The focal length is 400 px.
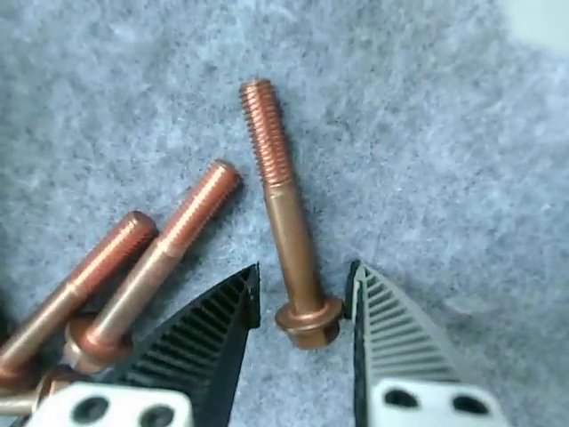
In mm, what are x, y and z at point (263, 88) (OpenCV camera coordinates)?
(-6, -34, 111)

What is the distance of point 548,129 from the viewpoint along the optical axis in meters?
0.114

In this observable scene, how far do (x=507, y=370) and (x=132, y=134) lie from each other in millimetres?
145

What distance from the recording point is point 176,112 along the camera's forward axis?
12.0 cm

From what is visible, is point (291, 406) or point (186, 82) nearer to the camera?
point (186, 82)

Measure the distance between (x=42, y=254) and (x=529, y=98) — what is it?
159 mm

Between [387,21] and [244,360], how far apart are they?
0.118 m

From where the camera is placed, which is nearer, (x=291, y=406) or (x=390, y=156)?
(x=390, y=156)

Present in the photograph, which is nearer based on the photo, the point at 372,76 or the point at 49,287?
the point at 372,76

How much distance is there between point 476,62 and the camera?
0.362 ft

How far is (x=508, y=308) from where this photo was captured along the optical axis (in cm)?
13.0

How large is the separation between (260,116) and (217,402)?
0.073 meters

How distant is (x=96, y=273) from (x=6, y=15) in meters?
0.080

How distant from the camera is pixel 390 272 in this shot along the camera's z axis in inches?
5.12

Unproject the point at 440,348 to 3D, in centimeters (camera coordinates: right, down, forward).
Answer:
(3.5, 3.0, 8.9)

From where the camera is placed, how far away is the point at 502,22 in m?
0.107

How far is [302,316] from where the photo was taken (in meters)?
0.125

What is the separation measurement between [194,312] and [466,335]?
0.090m

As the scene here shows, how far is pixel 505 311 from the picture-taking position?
131 millimetres

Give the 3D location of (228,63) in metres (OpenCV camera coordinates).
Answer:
(-0.016, -0.042, 0.115)

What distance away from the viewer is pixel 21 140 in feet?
0.410
